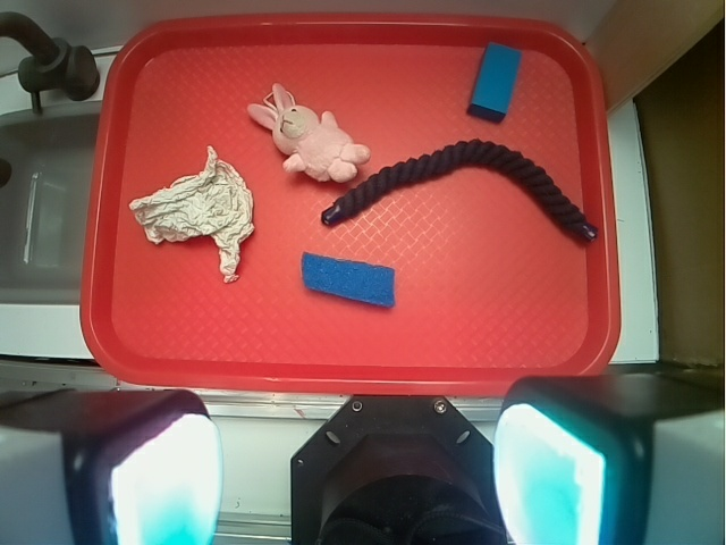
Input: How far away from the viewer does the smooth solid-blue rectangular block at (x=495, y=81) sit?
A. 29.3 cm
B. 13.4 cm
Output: A.
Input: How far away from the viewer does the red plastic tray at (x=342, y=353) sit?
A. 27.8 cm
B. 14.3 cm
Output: A.
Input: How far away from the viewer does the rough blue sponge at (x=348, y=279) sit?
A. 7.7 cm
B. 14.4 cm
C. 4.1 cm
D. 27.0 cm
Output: D.
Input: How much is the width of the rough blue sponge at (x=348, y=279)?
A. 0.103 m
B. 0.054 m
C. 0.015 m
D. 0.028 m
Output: D.
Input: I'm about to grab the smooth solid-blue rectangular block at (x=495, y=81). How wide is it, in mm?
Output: 31 mm
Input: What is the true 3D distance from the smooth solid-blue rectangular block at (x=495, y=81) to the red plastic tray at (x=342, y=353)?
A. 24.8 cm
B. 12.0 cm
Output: A.
